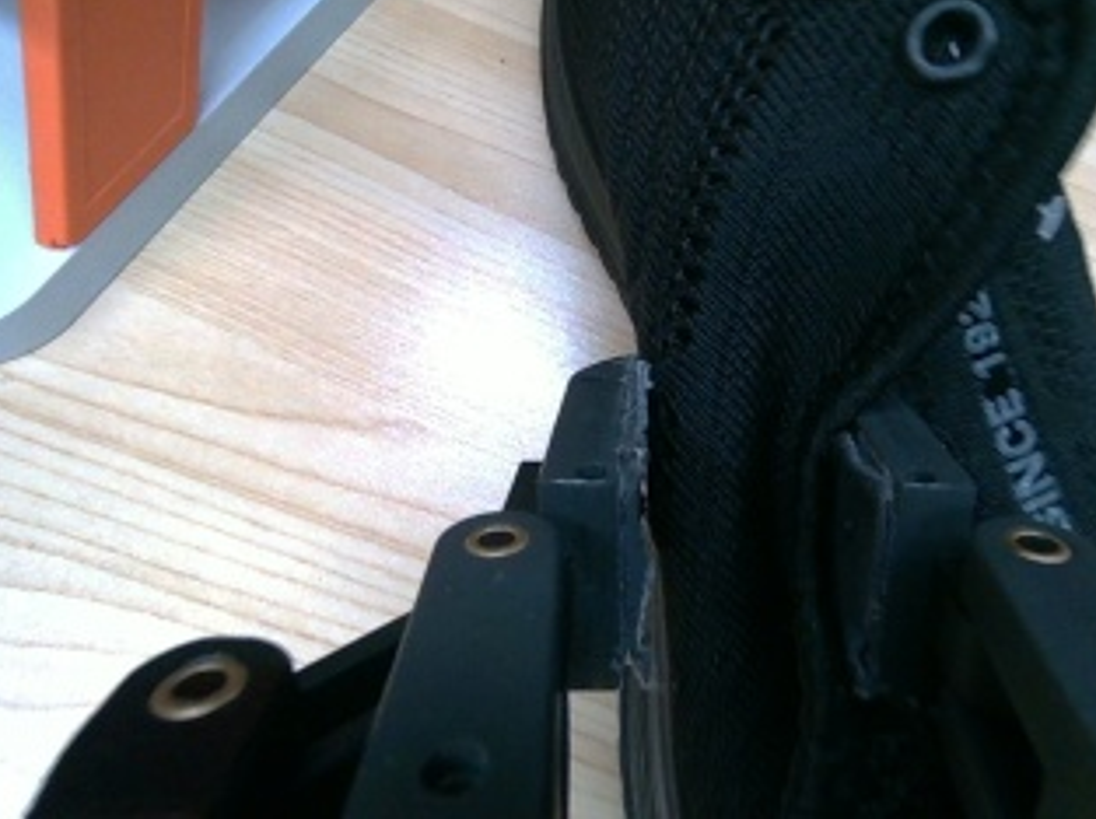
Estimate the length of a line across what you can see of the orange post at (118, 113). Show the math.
Physical size ~ 2.9 cm
Endpoints: (29, 113), (194, 113)
Size in the image = 194 - 29 = 165 px
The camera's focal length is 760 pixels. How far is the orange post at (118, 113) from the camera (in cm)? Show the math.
Depth = focal length * physical size / size in the image = 760 * 2.9 / 165 = 13.4 cm
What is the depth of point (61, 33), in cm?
12.4
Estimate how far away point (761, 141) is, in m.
0.093
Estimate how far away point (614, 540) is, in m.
0.079
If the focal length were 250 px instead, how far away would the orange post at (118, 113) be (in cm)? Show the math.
Depth = focal length * physical size / size in the image = 250 * 2.9 / 165 = 4.4 cm
